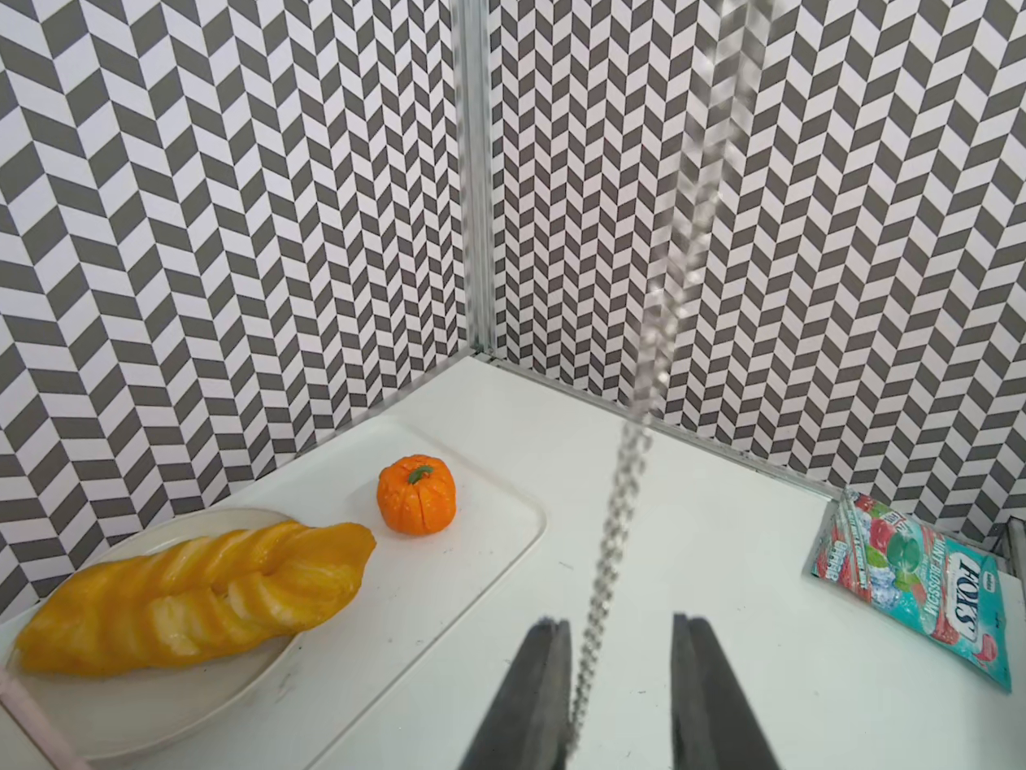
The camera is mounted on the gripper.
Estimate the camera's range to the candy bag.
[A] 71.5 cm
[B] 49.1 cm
[B]

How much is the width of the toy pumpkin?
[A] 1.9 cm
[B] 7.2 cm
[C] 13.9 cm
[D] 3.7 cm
[B]

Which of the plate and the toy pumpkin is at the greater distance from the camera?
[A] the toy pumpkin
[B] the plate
[A]

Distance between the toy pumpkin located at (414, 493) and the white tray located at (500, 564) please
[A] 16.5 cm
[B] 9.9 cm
[B]

